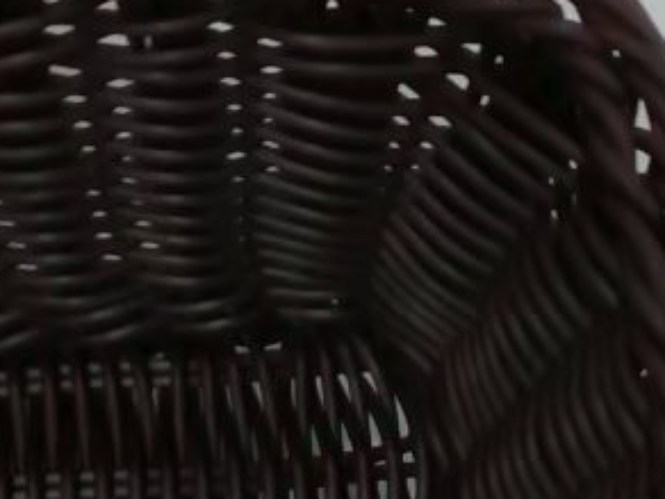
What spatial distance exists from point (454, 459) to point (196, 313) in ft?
0.23

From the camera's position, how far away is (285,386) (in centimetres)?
32.7

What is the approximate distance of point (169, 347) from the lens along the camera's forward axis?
1.077ft

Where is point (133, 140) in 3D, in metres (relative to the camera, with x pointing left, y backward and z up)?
(0.038, -0.265, 0.021)

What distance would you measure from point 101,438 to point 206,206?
6.8 cm

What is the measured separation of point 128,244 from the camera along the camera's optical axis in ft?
0.98

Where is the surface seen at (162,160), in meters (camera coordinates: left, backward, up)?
(0.033, -0.272, 0.017)

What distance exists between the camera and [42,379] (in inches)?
12.80

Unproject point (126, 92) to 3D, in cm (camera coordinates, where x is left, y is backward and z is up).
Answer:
(3.8, -25.3, 2.9)

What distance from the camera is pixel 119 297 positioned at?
0.31 meters

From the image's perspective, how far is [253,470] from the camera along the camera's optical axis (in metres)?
0.32

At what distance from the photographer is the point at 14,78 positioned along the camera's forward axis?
0.25m

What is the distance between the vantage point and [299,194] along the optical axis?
28.4cm

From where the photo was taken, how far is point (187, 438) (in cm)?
32.1
